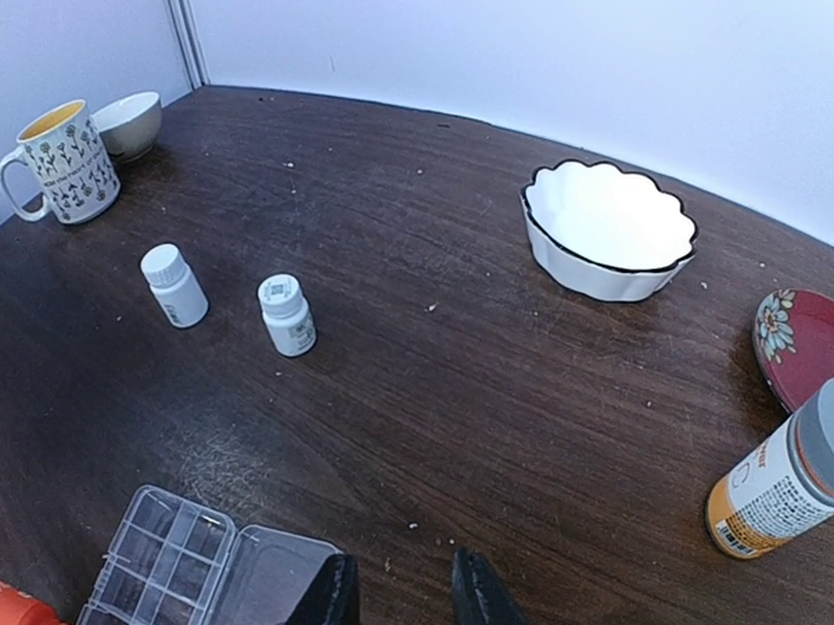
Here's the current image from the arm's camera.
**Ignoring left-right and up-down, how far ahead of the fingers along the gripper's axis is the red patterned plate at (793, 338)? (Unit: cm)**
About 18.5 centimetres.

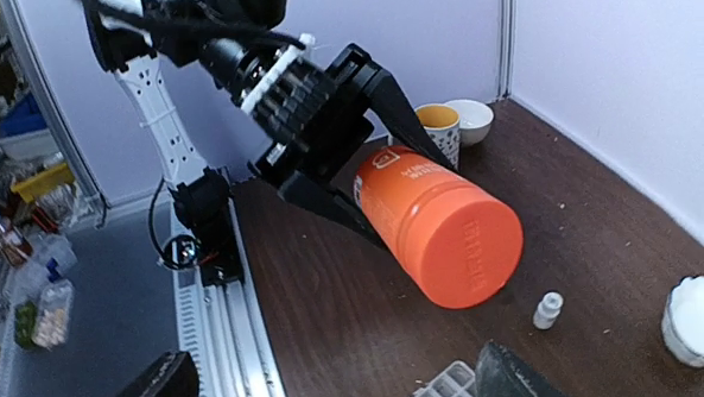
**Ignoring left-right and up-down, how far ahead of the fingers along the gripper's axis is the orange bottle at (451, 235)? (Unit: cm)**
About 6.4 centimetres.

